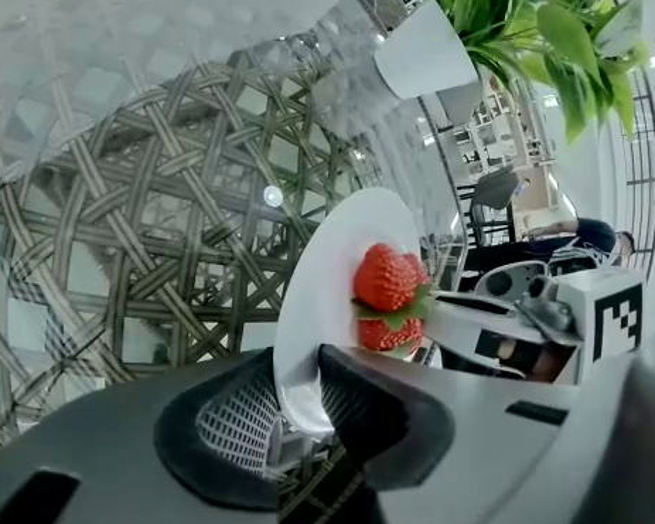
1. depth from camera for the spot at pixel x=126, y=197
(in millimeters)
approx. 67 millimeters
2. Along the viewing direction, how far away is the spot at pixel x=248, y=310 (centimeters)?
approx. 11.0 centimeters
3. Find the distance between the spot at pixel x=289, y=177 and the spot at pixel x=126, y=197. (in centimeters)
approx. 9.2 centimeters
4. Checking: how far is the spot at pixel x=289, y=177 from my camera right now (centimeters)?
approx. 12.8 centimeters
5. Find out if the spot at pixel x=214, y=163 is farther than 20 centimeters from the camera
no
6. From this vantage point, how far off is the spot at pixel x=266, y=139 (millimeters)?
approx. 116 millimeters
